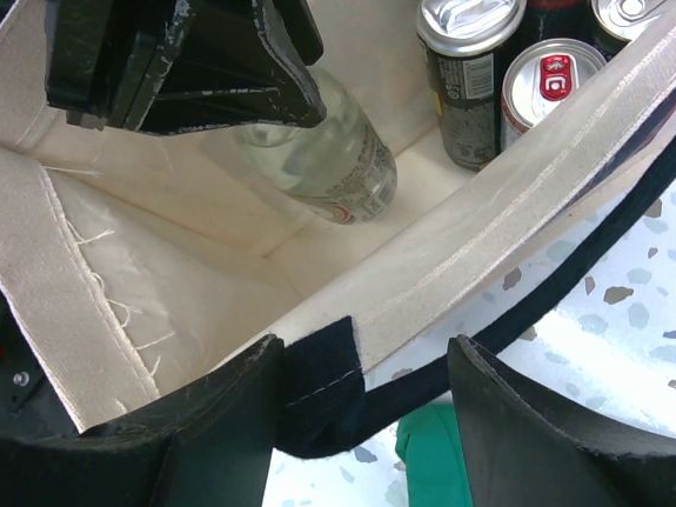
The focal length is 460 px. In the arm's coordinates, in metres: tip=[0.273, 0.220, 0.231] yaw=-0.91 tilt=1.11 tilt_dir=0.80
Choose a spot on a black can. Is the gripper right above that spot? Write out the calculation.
Black can: pixel (468, 65)
Where the gripper would land: (364, 345)
Offset right in the image ≈ 0.035 m
Offset up in the image ≈ 0.155 m
Image right, in the arm's axes = (cos(yaw), sin(yaw)) = (cos(-0.91), sin(-0.91)) = (0.614, -0.790)
Image up, in the arm's axes = (-sin(yaw), cos(yaw)) = (0.790, 0.614)
Move = offset right × image right + offset up × image up = 0.035 × (0.614, -0.790) + 0.155 × (0.790, 0.614) = (0.144, 0.068) m
Target = tip + move = (0.273, 0.220) + (0.144, 0.068) = (0.417, 0.288) m
Distance to move = √(0.144² + 0.068²) = 0.159 m
Lined up (within 0.02 m)? 0.159 ≥ 0.02, so no
